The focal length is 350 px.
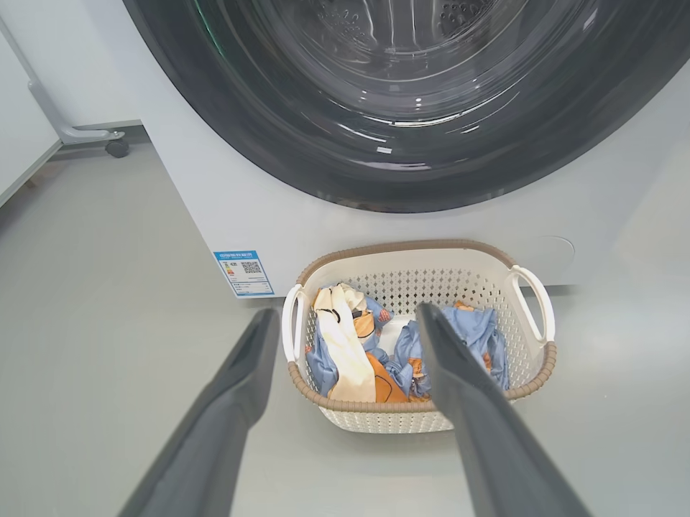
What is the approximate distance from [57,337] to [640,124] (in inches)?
34.97

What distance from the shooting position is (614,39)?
0.29m

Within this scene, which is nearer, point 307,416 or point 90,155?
point 307,416

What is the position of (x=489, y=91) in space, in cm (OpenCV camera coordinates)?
(14.5, -16.9, 36.4)

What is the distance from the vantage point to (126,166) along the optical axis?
0.98m

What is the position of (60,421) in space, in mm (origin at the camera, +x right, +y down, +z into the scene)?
(-419, 240, 487)

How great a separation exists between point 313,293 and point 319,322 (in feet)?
0.18

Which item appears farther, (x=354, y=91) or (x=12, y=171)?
(x=12, y=171)

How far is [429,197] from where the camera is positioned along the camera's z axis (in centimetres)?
39.5

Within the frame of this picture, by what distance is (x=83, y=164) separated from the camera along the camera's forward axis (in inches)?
40.07

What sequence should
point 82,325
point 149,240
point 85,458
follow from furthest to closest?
point 149,240
point 82,325
point 85,458

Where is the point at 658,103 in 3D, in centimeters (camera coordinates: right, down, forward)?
(31.2, -15.5, 35.2)

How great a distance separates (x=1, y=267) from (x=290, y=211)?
74.0cm

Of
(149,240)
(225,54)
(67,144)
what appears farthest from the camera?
(67,144)

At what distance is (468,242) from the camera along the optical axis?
1.543 feet

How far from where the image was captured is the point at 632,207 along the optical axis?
0.44m

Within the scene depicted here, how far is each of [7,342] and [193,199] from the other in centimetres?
48.9

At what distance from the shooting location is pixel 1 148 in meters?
0.81

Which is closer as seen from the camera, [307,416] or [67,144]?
[307,416]

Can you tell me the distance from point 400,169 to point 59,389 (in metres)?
0.60

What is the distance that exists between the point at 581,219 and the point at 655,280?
0.26m

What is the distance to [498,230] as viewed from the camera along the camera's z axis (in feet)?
1.55

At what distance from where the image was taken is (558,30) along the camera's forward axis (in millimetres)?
323
